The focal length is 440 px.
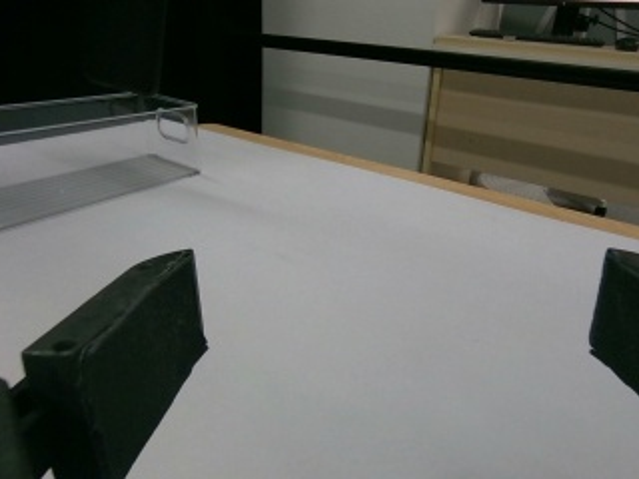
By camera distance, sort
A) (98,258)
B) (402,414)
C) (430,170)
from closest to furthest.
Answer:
1. (402,414)
2. (98,258)
3. (430,170)

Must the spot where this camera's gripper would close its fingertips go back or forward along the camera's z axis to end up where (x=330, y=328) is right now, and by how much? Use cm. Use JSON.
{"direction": "forward", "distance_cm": 14.7}

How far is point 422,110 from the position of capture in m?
1.494

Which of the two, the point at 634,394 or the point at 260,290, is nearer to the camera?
the point at 634,394

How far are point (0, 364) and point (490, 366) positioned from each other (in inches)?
9.96

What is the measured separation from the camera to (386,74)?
1.524 m

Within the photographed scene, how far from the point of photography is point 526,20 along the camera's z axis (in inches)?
73.20

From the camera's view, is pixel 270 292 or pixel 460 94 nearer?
pixel 270 292

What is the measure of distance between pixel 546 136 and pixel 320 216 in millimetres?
1211

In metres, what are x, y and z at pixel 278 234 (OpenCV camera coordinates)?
(-0.033, -0.004, 0.367)

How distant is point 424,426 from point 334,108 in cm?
162.5

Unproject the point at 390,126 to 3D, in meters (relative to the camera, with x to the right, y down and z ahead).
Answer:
(0.265, -0.418, 1.591)

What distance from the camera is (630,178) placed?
1.223m

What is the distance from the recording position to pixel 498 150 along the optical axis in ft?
4.683

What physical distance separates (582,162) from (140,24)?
1.319 m

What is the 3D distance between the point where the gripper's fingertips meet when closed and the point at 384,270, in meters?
0.208

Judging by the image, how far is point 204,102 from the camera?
57.65 inches

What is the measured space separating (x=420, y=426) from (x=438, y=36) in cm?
144.6

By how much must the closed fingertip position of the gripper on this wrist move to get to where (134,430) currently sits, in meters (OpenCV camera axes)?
(-0.048, 0.024, -0.040)

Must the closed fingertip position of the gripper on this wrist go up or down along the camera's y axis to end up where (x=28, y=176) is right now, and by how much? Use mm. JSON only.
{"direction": "up", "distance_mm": 56}

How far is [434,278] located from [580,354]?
0.105 metres

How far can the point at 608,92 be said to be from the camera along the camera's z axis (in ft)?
3.830

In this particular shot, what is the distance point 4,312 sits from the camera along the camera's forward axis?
0.272 metres

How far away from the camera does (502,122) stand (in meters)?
1.385

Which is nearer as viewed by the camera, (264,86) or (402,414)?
(402,414)

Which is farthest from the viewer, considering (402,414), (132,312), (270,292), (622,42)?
(622,42)

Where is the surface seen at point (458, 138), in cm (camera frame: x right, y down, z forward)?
(49.2, -35.7, 149.4)
